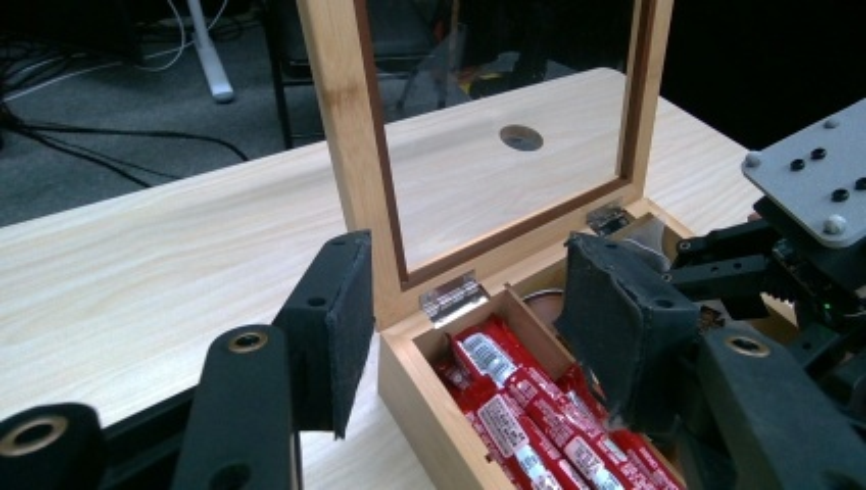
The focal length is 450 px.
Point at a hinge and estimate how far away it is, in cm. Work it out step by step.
Location: (450, 301)
Opposite edges: (445, 284), (461, 312)
Size in pixels = sqrt((461 - 445)^2 + (312 - 284)^2) = 32 px
True size ≈ 1.8 cm
Distance from the camera = focal length * true size / size in pixels = 450 * 1.8 / 32 = 25.3 cm
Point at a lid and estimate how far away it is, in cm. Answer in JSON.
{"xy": [470, 182], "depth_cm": 24.1}
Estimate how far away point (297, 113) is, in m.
1.556
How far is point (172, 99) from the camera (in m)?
1.527
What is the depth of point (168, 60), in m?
1.682
